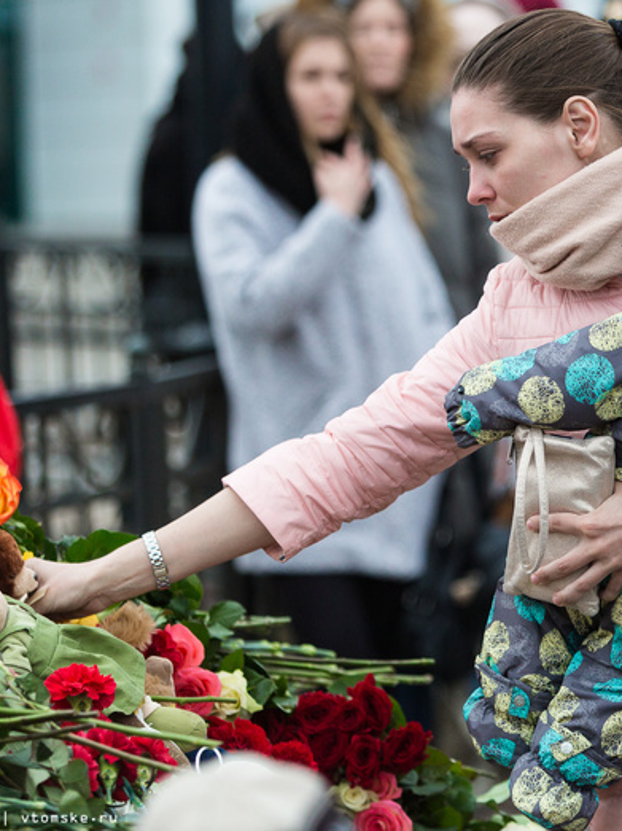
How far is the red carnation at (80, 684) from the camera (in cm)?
345.5
